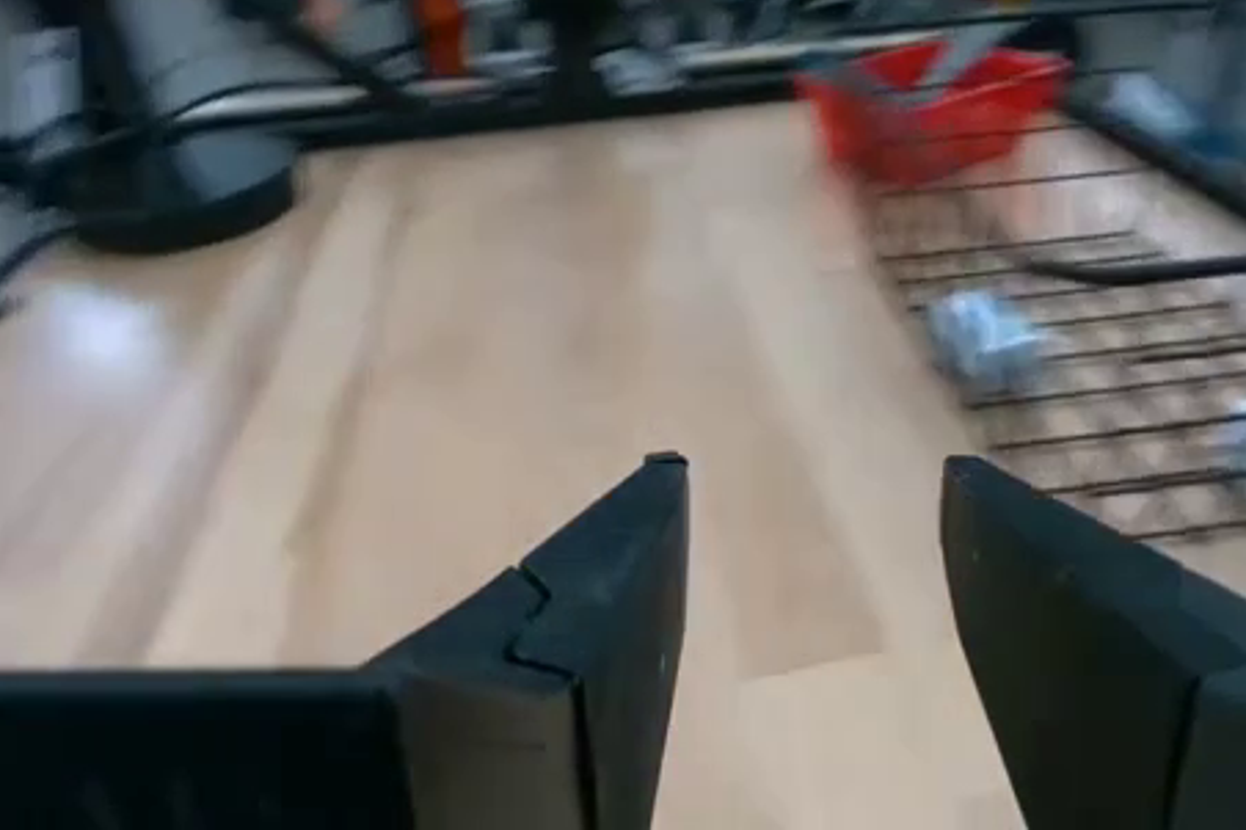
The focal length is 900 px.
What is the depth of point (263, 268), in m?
0.53
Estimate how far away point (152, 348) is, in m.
0.46
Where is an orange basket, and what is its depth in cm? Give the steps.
Position in the image: (902, 142)
Edge pixels: (821, 138), (1062, 78)
Size in pixels = √((1062 - 821)² + (138 - 78)²) = 248 px
Physical size ≈ 17.4 cm
Distance from the camera = focal length · physical size / size in pixels = 900 · 17.4 / 248 = 63.1 cm
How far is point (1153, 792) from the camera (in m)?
0.06
